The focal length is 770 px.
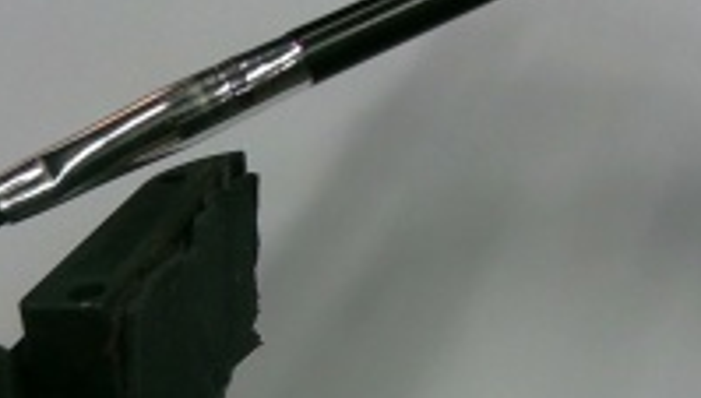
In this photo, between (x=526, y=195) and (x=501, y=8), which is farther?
(x=501, y=8)

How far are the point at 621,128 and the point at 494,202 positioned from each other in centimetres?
7.9

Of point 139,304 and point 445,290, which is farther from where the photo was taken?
point 445,290

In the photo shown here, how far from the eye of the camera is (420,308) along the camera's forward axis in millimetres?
276

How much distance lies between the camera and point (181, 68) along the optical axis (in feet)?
1.06

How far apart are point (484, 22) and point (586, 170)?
9.2cm

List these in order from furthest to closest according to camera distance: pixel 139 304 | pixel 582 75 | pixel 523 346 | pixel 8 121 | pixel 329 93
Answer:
pixel 582 75 > pixel 329 93 > pixel 8 121 > pixel 523 346 > pixel 139 304

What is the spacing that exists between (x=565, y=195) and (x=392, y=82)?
0.293 ft

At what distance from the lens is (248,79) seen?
71 mm

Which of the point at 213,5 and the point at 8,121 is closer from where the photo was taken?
the point at 8,121

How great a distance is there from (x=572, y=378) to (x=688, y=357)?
5.0cm

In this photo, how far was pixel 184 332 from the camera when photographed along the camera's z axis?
0.08 metres

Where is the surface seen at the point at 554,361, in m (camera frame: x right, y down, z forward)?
(0.074, 0.059, 0.271)

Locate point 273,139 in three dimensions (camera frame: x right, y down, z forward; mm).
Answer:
(-30, -24, 309)

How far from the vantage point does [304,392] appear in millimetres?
255

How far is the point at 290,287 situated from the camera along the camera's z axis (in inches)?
10.82

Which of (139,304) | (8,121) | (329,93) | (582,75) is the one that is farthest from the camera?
(582,75)

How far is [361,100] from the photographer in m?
0.33

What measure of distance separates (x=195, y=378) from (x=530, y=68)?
293mm

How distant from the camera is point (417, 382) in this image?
0.26 meters

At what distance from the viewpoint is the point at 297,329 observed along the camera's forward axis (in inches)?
10.51

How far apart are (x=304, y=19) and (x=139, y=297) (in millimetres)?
288

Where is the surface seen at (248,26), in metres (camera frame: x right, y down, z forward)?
(-0.044, -0.076, 0.341)
